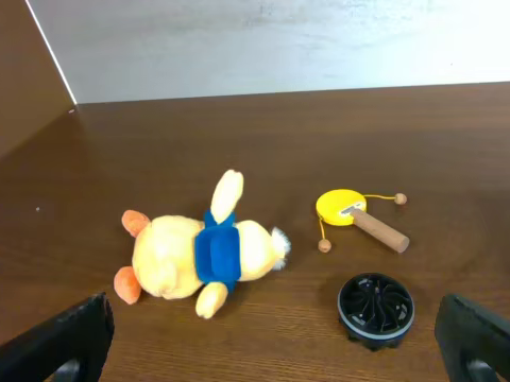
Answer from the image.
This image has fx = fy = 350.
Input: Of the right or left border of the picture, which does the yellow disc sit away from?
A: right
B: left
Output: B: left
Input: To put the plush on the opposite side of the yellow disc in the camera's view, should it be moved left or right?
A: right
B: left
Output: A: right
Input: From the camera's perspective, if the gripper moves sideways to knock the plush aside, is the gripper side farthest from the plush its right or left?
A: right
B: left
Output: A: right
